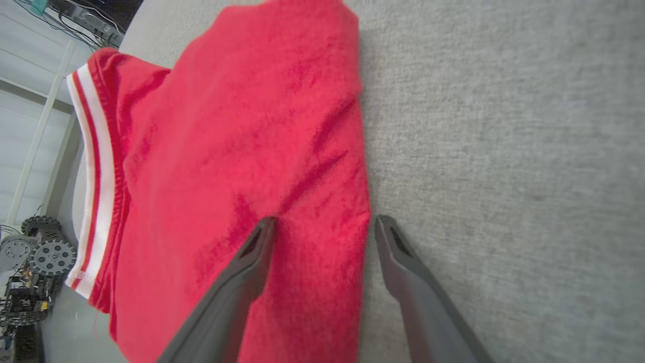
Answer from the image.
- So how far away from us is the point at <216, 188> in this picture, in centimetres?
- It's 11.1 cm away.
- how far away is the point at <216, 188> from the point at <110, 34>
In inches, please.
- They're about 67.6 in apart.
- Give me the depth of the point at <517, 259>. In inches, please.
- That's 2.6 in.
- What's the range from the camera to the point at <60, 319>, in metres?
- That's 1.341 m.
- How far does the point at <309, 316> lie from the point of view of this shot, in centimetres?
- 9.3 cm or so.
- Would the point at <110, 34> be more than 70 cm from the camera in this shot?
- Yes
